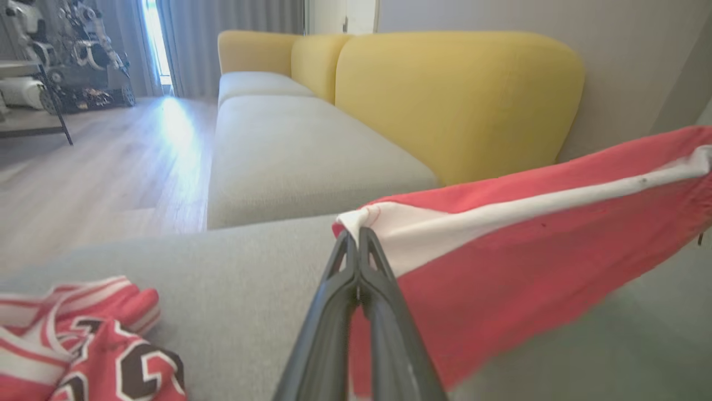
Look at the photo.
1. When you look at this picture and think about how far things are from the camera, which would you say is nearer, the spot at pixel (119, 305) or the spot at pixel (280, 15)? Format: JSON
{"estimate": "spot at pixel (119, 305)"}
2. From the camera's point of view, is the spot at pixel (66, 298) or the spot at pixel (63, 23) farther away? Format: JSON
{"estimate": "spot at pixel (63, 23)"}
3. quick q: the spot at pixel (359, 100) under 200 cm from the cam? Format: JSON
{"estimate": true}
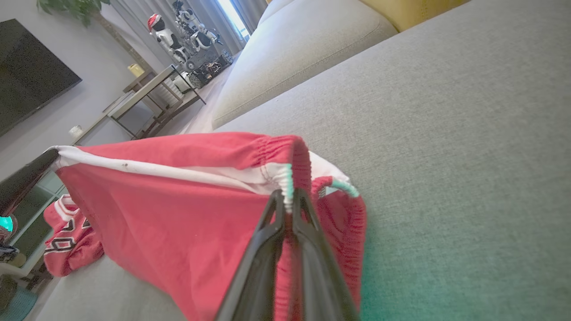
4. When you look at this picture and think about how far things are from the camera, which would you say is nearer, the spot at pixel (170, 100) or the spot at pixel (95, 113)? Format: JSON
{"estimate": "spot at pixel (95, 113)"}
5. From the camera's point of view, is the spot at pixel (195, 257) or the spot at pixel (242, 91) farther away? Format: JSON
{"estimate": "spot at pixel (242, 91)"}
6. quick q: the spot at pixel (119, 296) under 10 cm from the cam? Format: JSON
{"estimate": false}
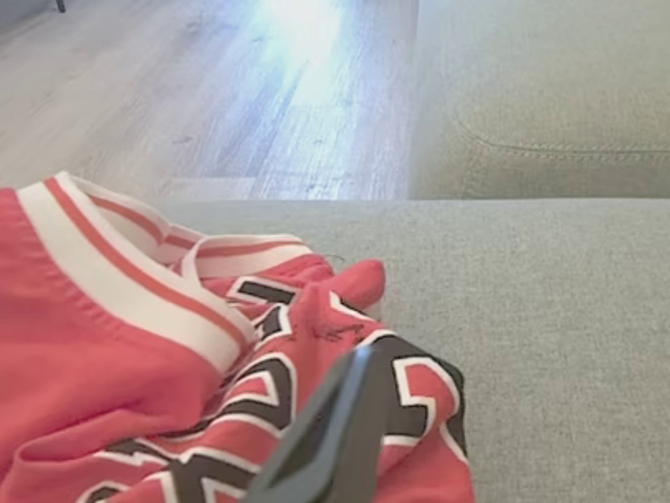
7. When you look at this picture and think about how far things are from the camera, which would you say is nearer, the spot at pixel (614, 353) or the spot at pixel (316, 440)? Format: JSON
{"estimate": "spot at pixel (316, 440)"}
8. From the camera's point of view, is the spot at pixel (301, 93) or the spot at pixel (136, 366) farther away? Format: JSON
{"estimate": "spot at pixel (301, 93)"}
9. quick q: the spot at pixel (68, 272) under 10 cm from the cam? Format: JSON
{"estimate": false}
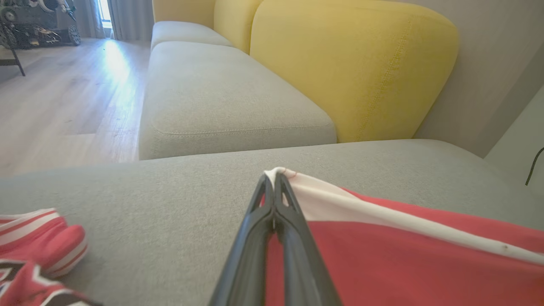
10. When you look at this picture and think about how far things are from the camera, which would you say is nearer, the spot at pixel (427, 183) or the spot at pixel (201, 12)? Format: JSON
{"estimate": "spot at pixel (427, 183)"}
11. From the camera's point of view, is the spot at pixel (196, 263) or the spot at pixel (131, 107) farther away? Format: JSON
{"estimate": "spot at pixel (131, 107)"}
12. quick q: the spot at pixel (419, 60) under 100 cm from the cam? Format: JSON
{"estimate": true}
